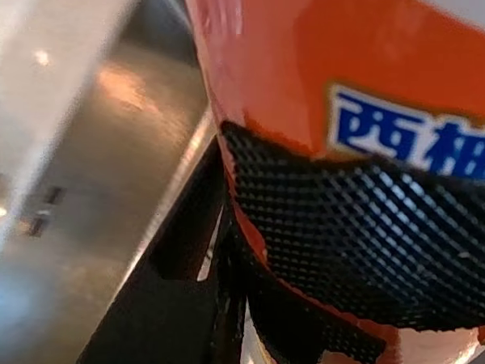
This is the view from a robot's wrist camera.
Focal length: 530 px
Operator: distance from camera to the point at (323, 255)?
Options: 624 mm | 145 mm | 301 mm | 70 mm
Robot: 70 mm
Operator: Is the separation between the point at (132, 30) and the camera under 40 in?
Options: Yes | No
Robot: Yes
